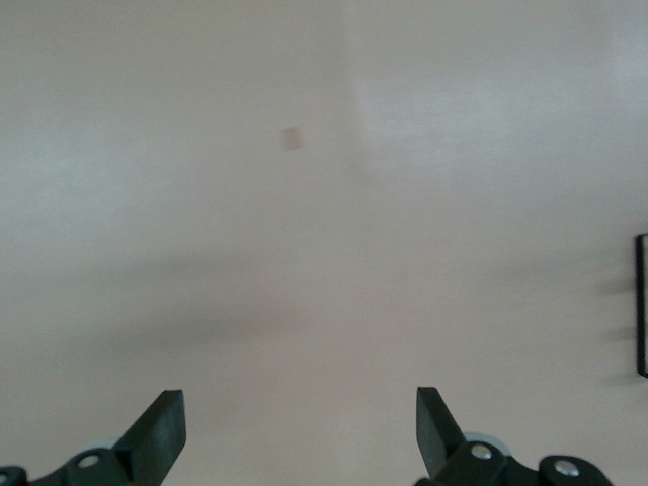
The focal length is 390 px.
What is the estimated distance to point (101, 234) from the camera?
0.555 meters

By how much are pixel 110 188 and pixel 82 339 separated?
230 millimetres

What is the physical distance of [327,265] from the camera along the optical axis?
0.571 m

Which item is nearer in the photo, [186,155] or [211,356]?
[186,155]

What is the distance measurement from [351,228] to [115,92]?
37.0 cm

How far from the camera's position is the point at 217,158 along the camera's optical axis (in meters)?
0.542

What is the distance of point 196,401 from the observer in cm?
60.0

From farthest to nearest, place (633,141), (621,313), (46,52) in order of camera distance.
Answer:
(621,313), (633,141), (46,52)

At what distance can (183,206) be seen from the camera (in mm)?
551

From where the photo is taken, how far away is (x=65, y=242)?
555mm

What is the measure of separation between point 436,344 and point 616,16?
0.514 metres

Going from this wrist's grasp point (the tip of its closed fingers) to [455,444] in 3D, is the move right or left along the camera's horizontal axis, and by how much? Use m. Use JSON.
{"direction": "right", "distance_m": 0.047}

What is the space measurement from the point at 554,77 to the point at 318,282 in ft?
1.431

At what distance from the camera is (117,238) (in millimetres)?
556

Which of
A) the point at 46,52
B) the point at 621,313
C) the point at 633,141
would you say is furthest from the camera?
the point at 621,313

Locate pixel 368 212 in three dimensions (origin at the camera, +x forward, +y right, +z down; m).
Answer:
(0.560, 0.058, -0.050)

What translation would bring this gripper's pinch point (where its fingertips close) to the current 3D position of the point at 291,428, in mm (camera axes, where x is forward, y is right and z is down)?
(447, -46, 222)

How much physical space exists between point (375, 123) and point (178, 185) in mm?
286

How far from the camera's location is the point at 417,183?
55.5cm

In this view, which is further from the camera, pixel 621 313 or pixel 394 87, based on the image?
pixel 621 313

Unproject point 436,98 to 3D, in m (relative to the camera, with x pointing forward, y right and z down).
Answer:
(0.537, 0.151, -0.204)

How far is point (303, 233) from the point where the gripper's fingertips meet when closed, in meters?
0.407

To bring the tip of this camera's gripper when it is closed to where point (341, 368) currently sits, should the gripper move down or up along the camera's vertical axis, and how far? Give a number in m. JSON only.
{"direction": "down", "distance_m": 0.121}

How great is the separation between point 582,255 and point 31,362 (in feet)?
2.750

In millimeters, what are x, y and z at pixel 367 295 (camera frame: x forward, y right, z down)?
(580, 59, 70)

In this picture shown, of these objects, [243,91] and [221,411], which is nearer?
[243,91]

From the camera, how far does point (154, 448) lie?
0.124 meters
